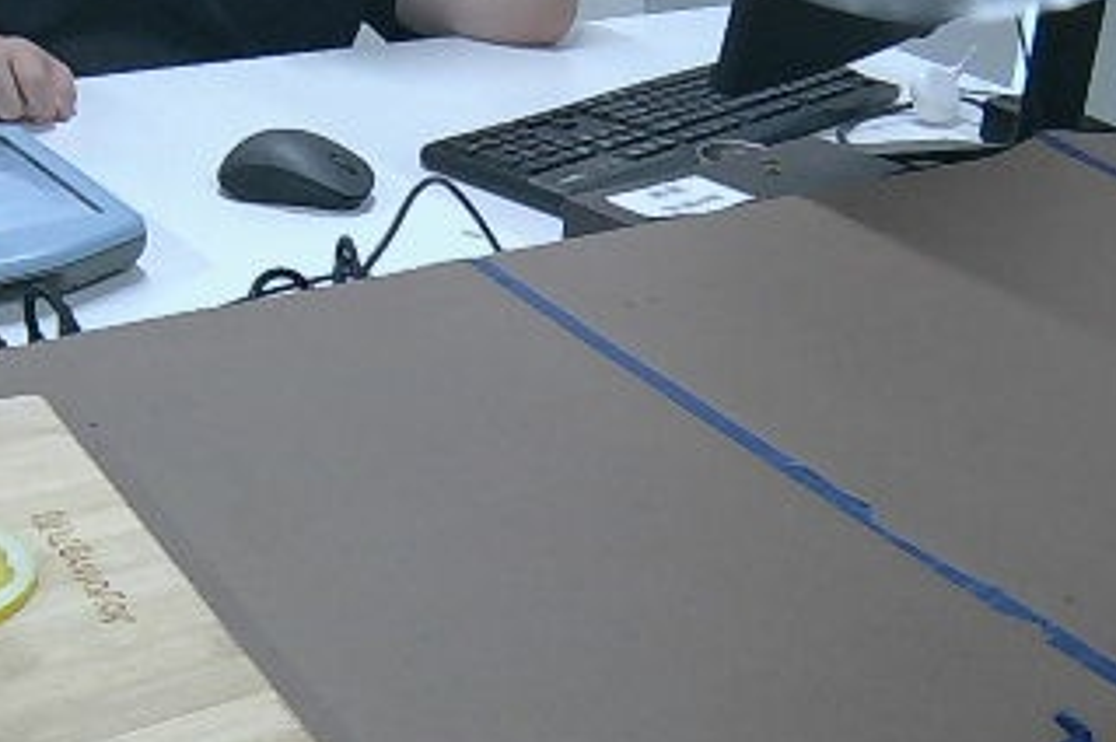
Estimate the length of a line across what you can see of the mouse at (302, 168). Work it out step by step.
True size ~ 10.1 cm
Endpoints: (222, 163), (372, 174)
Size in the image = sqrt((372 - 222)**2 + (174 - 163)**2) = 150 px
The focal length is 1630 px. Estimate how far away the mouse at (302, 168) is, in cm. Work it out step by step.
Depth = focal length * true size / size in the image = 1630 * 10.1 / 150 = 109.8 cm
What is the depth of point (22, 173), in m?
1.033
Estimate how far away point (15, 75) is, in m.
1.193
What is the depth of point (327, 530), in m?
0.549
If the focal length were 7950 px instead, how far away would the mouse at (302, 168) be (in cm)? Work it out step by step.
Depth = focal length * true size / size in the image = 7950 * 10.1 / 150 = 535.3 cm
